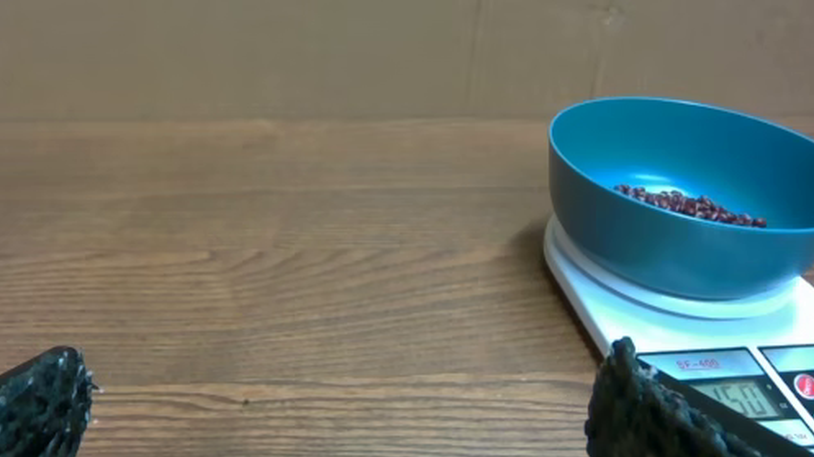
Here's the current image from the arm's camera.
finger alignment to the display = right by 19.6cm, down by 13.7cm
the bowl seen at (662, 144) left-right offset from the jaws = right by 23.1cm
axial distance tip to the bowl = 29.3cm
forward gripper travel left to the display = 12.2cm
sideways offset of the scale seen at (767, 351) from fingertips = right by 22.6cm
depth to the scale = 28.3cm
